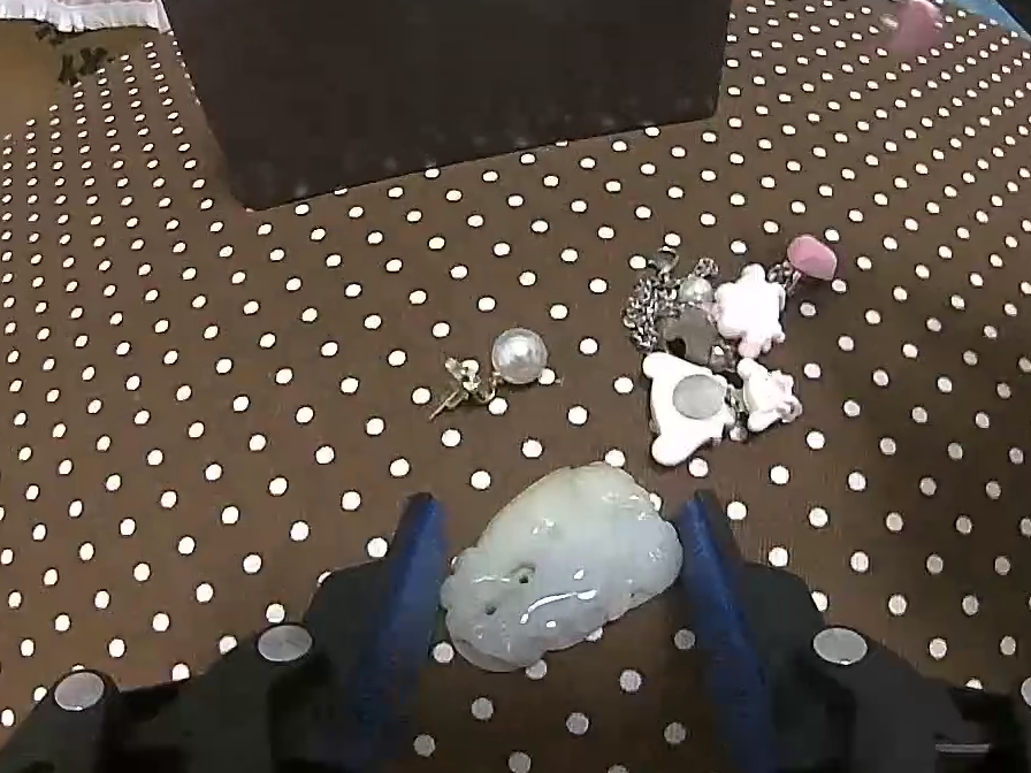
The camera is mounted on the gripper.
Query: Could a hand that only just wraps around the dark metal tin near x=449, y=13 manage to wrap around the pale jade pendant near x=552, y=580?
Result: yes
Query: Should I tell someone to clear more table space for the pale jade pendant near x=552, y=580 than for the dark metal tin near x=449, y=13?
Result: no
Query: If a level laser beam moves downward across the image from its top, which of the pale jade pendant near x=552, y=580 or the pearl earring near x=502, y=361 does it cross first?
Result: the pearl earring
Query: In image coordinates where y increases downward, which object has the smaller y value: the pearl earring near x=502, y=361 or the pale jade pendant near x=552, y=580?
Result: the pearl earring
